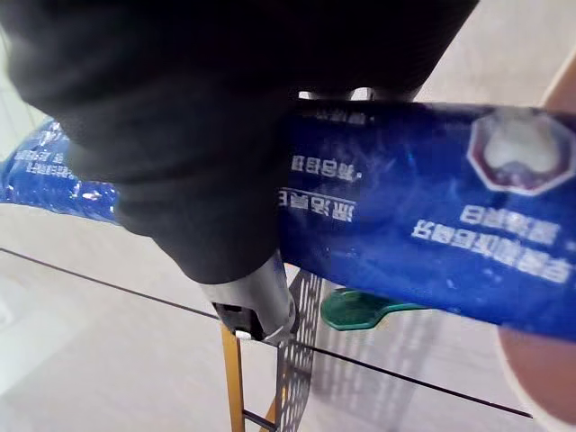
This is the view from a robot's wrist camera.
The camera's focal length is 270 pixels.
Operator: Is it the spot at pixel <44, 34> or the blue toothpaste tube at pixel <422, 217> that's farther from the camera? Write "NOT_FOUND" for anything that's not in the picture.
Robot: the blue toothpaste tube at pixel <422, 217>
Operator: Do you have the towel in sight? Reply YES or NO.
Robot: NO
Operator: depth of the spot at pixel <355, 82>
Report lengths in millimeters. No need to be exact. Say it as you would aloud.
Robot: seventy-four millimetres
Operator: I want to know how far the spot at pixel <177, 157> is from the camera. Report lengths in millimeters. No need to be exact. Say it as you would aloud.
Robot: fifty millimetres
